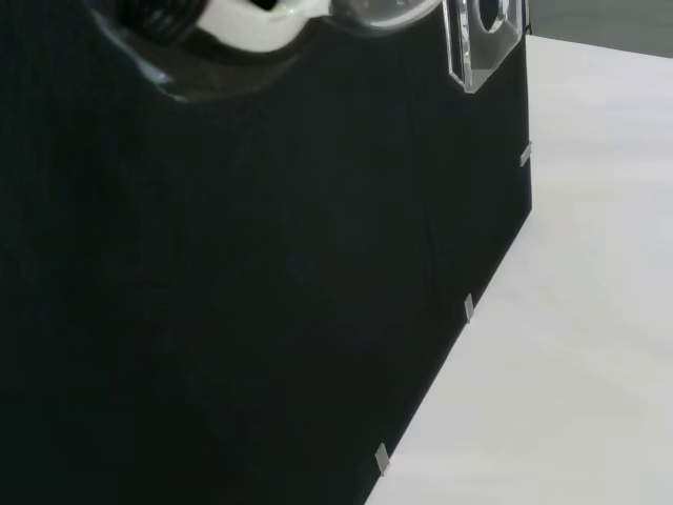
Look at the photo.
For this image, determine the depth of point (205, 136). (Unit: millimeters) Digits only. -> 438
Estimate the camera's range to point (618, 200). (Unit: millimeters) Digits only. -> 1047
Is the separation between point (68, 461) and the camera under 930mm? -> yep
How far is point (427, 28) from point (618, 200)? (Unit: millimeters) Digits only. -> 543
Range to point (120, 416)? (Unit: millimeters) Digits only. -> 422
